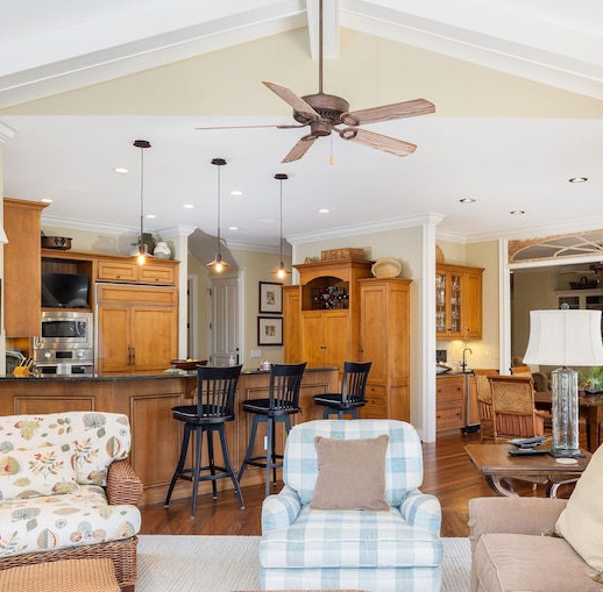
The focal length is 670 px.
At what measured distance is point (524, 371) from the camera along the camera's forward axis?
25.9 feet

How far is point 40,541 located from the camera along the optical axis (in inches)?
121

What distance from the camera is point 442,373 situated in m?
8.48

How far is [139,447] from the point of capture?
5088 millimetres

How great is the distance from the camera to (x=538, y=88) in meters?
4.11

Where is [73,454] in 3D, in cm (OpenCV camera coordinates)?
(-125, 87, 372)

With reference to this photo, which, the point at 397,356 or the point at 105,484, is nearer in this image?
the point at 105,484

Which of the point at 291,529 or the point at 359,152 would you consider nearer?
the point at 291,529

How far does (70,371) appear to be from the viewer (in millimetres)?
7291

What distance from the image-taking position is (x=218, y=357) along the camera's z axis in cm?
1045

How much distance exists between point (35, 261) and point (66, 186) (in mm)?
939

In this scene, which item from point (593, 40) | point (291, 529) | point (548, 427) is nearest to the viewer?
point (291, 529)

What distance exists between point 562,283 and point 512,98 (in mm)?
9072

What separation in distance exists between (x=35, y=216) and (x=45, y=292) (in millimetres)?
2206

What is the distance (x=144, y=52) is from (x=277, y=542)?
113 inches

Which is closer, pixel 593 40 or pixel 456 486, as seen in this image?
pixel 593 40

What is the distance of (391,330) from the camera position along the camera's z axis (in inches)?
310

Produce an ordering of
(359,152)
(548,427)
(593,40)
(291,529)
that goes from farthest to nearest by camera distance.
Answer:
1. (548,427)
2. (359,152)
3. (593,40)
4. (291,529)

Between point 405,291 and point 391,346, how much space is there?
694 mm

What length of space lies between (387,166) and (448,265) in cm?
335

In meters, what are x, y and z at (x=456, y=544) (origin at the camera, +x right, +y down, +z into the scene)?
(0.95, 1.52, 4.10)

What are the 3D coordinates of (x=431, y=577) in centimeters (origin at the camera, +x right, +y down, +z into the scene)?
(58, 127, 304)

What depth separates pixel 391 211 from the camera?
7.55 m
